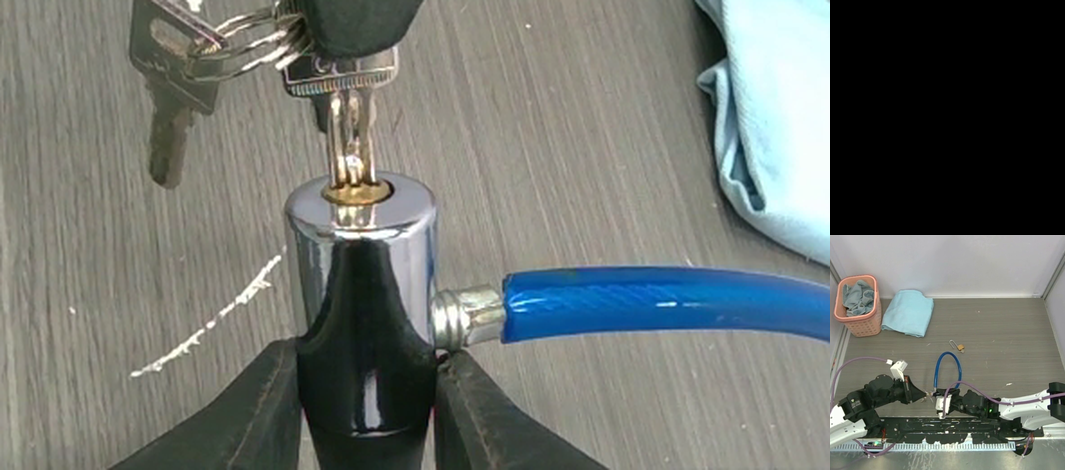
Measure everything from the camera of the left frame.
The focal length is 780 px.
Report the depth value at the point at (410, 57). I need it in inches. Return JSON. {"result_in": 14}
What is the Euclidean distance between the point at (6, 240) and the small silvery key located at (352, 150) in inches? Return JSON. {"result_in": 6}
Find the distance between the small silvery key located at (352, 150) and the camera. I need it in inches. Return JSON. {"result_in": 5}
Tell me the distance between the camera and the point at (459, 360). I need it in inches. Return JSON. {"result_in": 5}
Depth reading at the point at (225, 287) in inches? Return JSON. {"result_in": 10}
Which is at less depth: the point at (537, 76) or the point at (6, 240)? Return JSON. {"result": "point at (6, 240)"}
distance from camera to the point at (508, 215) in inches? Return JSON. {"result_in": 14}
